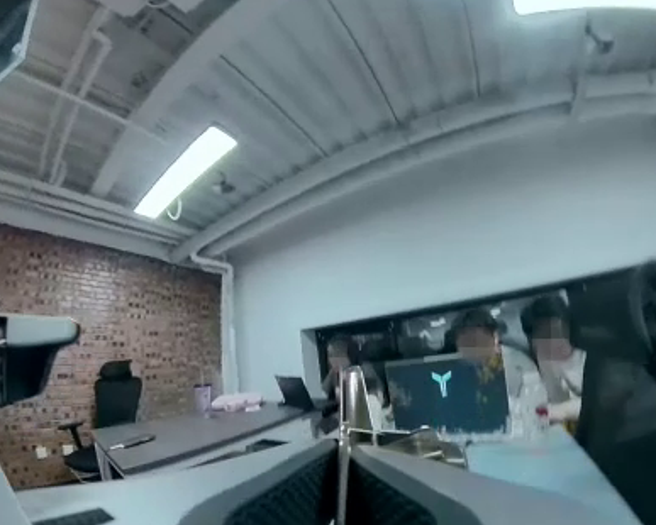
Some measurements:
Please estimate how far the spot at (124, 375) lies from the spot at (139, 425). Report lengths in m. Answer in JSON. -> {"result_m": 0.893}
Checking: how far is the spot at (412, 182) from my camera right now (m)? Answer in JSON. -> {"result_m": 2.277}
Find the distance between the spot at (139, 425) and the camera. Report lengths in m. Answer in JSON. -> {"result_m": 1.039}
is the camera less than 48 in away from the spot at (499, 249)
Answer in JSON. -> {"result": false}
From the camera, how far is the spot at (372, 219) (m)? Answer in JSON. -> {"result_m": 2.429}
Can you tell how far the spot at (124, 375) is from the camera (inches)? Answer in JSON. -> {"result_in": 65.4}
